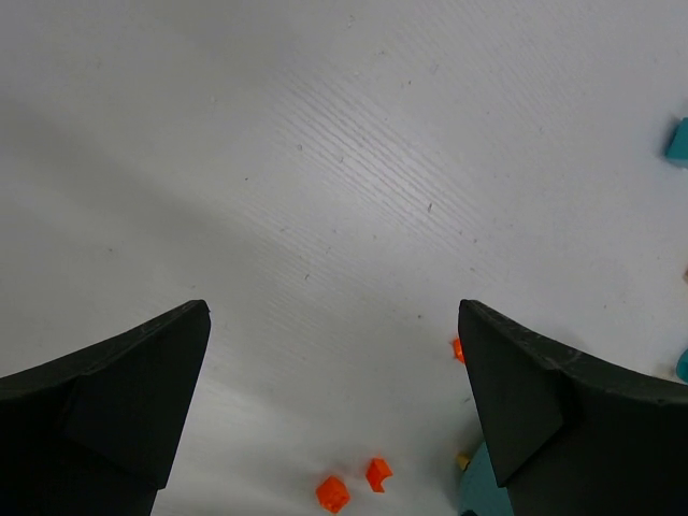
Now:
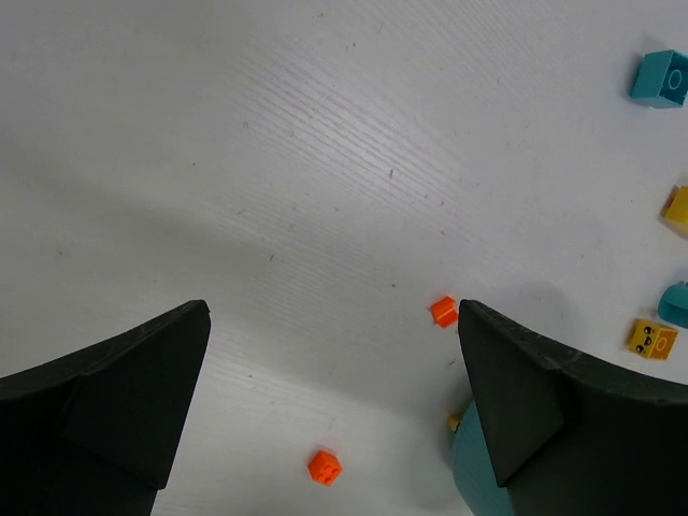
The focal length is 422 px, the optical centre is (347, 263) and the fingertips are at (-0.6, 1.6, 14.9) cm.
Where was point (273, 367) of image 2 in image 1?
[293, 385]
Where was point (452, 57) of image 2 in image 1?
[499, 103]
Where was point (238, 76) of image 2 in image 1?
[297, 101]
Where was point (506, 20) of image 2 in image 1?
[553, 74]
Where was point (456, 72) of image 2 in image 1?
[501, 117]
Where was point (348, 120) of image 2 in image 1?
[396, 153]
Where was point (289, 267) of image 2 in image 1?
[322, 287]
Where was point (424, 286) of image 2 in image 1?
[448, 320]
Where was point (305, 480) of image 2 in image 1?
[312, 505]
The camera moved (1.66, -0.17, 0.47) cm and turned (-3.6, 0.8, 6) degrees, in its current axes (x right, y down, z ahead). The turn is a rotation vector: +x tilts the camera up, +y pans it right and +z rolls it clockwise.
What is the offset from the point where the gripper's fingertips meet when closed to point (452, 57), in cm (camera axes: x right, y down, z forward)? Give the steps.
Same point in image 1: (499, 103)
Lens distortion: small
With the camera's turn undone = (499, 103) rotated by (3.6, -0.8, -6) degrees = (477, 58)
Parallax in x = 477 − 452 = 25 px
Pixels from centre = 477 − 347 = 130 px
Depth = (focal length × move right − pixels from centre × move ahead) ÷ parallax = (422 × 1.66 − 130 × 0.47) ÷ 25 = (700.52 − 61.1) ÷ 25 = 639.42 ÷ 25 = 25.6 cm
Right of the camera ≈ 6.4 cm
Down from the camera ≈ -12.7 cm
From the fingertips = (right, down, depth) − fingertips = (6.4, -12.7, 25.6) − (-0.6, 1.6, 14.9) = (7.0, -14.3, 10.7) cm
Between the fingers? no
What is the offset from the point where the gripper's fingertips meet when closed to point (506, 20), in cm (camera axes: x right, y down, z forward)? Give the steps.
Same point in image 1: (553, 74)
Lens distortion: small
With the camera's turn undone = (553, 74) rotated by (3.6, -0.8, -6) degrees = (530, 22)
Parallax in x = 530 − 506 = 24 px
Pixels from centre = 530 − 347 = 183 px
Depth = (focal length × move right − pixels from centre × move ahead) ÷ parallax = (422 × 1.66 − 183 × 0.47) ÷ 24 = (700.52 − 86.01) ÷ 24 = 614.51 ÷ 24 = 25.6 cm
Right of the camera ≈ 9.8 cm
Down from the camera ≈ -14.9 cm
From the fingertips = (right, down, depth) − fingertips = (9.8, -14.9, 25.6) − (-0.6, 1.6, 14.9) = (10.4, -16.5, 10.7) cm
Between the fingers? no
